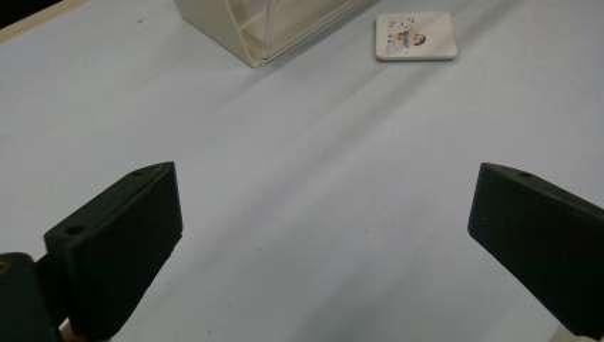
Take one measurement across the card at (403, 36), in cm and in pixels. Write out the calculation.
Real size ≈ 5.8 cm
Edge pixels: (376, 37), (453, 35)
Size in pixels = √((453 − 376)² + (37 − 35)²) = 77 px
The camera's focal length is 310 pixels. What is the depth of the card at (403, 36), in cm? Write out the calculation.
Distance from the camera = focal length × real size / size in pixels = 310 × 5.8 / 77 = 23.4 cm
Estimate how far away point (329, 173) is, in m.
0.188
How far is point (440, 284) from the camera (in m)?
0.146
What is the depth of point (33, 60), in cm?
30.3
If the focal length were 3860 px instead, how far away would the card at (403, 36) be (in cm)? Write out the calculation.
Distance from the camera = focal length × real size / size in pixels = 3860 × 5.8 / 77 = 290.8 cm
